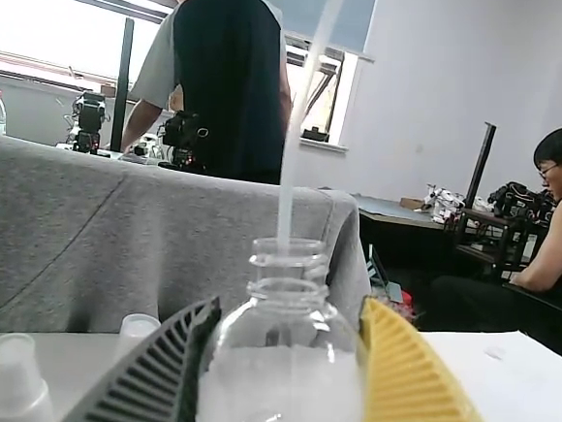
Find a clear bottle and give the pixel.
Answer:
(287, 372)

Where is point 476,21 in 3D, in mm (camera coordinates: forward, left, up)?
(2736, -1181, 1146)

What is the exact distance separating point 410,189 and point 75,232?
2718mm

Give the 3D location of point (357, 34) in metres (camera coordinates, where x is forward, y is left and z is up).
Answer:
(2.465, -0.419, 0.975)

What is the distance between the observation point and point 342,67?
103.79 inches

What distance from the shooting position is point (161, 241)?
453mm

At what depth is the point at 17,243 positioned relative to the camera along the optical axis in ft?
1.30

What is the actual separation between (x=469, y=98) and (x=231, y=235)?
2.80 metres

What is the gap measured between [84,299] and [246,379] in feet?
1.26

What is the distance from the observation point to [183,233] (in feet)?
1.51

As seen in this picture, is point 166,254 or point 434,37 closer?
point 166,254

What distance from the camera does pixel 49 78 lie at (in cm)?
214.7

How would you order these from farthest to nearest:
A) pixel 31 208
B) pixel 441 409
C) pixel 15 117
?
pixel 15 117 > pixel 31 208 > pixel 441 409

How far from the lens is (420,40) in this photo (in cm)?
265.9

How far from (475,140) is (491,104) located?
24.5cm

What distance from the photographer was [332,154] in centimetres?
267.3

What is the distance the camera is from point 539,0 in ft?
9.23

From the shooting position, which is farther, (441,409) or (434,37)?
(434,37)
